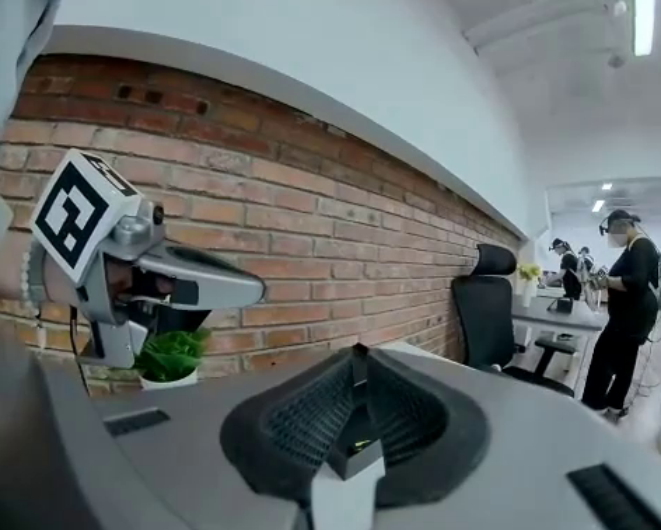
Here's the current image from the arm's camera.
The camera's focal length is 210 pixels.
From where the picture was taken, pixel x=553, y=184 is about 166 cm away.
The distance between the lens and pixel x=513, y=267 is 100 cm.
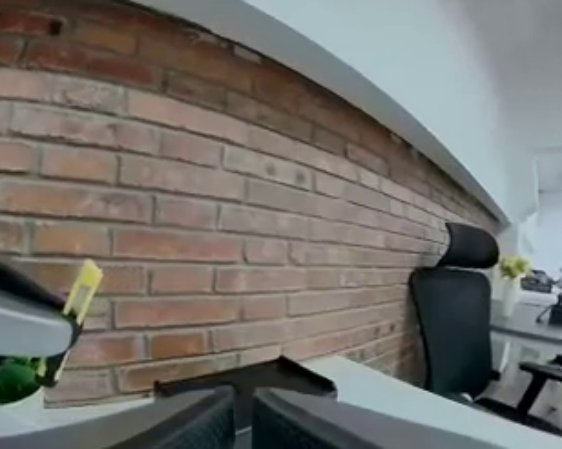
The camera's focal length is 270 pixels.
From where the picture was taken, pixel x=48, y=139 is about 33 cm away.
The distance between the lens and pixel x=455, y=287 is 108 cm.
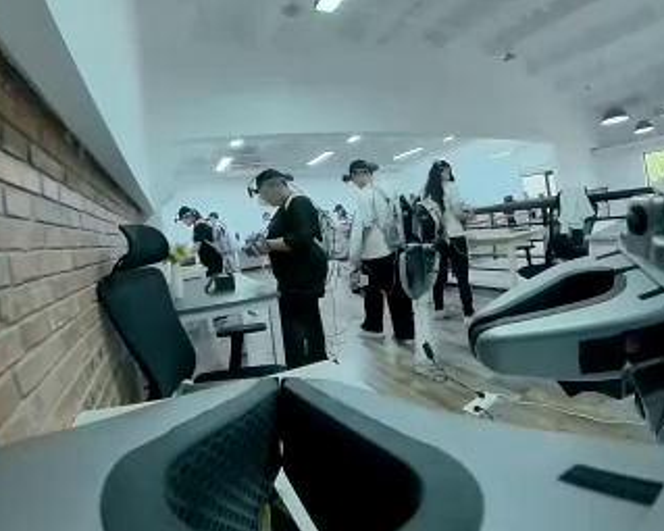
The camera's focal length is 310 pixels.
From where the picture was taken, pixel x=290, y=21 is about 255 cm away.
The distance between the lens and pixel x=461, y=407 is 178 cm.
